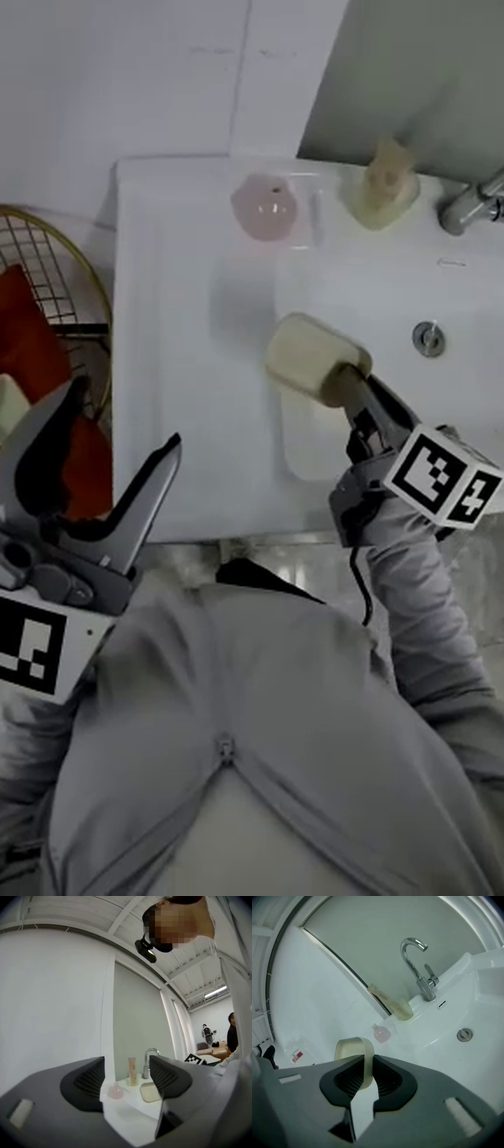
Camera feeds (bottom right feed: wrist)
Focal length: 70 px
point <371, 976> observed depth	48.7cm
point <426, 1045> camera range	21.7cm
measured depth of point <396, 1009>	31.7cm
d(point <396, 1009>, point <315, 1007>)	58.0cm
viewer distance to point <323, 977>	36.6cm
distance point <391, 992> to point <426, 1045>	42.5cm
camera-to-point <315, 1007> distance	45.9cm
